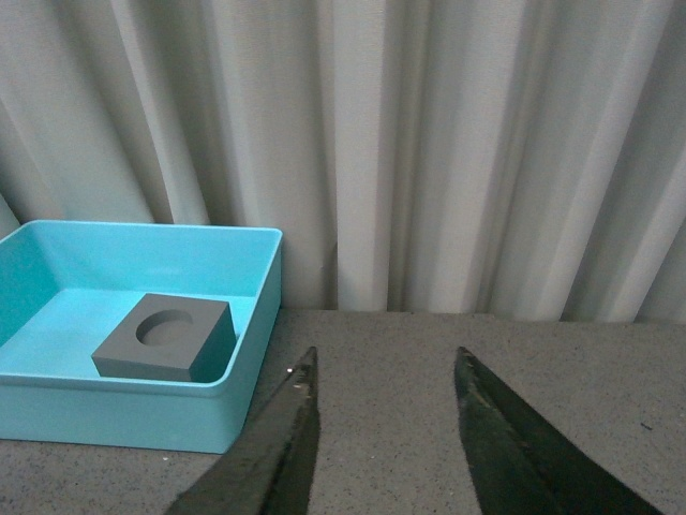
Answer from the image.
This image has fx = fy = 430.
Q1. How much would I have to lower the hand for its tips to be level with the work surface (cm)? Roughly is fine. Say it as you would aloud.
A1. twenty-seven centimetres

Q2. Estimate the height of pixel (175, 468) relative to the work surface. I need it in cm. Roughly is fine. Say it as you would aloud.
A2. zero centimetres

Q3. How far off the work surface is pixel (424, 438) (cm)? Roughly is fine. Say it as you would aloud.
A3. zero centimetres

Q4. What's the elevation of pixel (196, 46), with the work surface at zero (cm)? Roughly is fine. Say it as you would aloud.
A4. thirty centimetres

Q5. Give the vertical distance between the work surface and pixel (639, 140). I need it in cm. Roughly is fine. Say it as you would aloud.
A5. twenty-one centimetres

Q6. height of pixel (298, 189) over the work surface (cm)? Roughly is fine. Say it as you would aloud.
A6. fifteen centimetres

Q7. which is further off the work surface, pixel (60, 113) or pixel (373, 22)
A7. pixel (373, 22)

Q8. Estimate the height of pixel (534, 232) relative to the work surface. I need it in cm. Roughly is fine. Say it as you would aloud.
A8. ten centimetres

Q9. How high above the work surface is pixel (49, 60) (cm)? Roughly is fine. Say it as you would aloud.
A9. twenty-nine centimetres

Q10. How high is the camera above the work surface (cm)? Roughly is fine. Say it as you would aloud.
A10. thirty-four centimetres

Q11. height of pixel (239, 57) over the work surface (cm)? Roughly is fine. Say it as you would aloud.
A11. thirty centimetres

